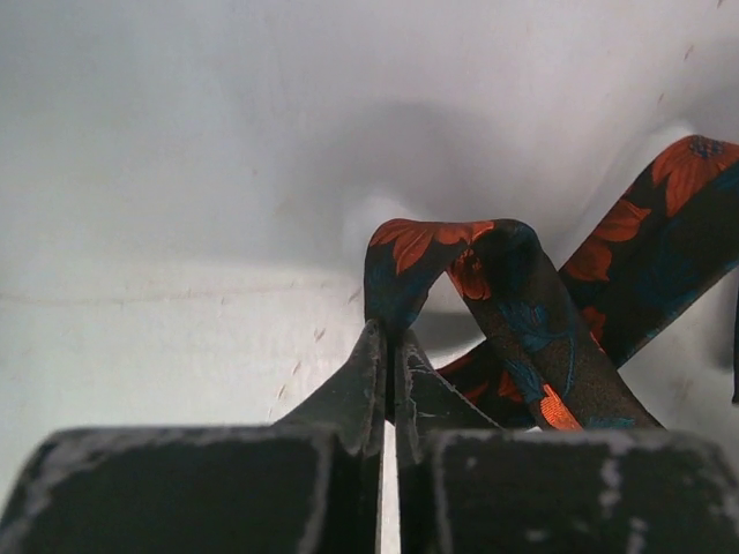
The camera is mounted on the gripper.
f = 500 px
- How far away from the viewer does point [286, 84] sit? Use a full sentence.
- The camera sees point [286, 84] at a depth of 14.4 centimetres.
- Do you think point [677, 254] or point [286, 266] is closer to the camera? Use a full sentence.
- Out of point [677, 254] and point [286, 266], closest to the camera is point [677, 254].
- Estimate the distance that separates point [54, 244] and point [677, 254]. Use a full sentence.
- A string stretched from point [54, 244] to point [677, 254] would measure 18.6 centimetres.
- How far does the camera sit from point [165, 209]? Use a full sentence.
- The estimated depth of point [165, 209] from the camera is 15.6 centimetres.
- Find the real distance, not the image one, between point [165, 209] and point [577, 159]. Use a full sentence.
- Between point [165, 209] and point [577, 159], the distance is 13.1 centimetres.
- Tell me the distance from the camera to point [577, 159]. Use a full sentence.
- The depth of point [577, 159] is 15.6 centimetres.
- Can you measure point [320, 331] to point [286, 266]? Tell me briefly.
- Straight-line distance, point [320, 331] to point [286, 266]: 2.6 centimetres.
